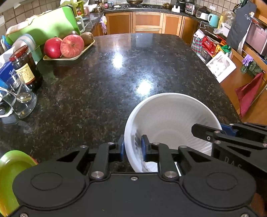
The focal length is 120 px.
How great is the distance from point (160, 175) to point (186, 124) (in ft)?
0.442

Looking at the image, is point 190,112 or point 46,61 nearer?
point 190,112

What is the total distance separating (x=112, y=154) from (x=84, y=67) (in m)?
0.300

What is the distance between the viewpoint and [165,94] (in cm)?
16.5

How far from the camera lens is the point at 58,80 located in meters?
0.291

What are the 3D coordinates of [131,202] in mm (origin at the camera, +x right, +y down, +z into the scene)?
(-1, 39, 41)

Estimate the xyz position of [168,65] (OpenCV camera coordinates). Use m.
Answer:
(0.095, -0.121, 0.327)

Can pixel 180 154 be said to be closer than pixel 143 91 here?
Yes

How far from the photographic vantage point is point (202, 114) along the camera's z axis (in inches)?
6.21

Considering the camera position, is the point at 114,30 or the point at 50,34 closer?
the point at 50,34

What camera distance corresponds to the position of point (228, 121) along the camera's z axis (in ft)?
0.720

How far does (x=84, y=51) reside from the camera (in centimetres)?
36.0

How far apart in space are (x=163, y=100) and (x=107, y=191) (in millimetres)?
141

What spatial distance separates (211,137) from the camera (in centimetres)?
12.5

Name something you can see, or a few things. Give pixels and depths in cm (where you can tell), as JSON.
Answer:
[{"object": "white bowl", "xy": [170, 120], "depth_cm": 18.3}, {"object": "green plate", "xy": [9, 168]}, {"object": "dark jar", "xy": [26, 66]}, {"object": "black granite countertop", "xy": [116, 70], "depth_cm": 30.9}, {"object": "glass", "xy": [20, 101]}]

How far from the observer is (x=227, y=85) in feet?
4.095

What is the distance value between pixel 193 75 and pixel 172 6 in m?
2.755

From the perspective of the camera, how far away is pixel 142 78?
290mm
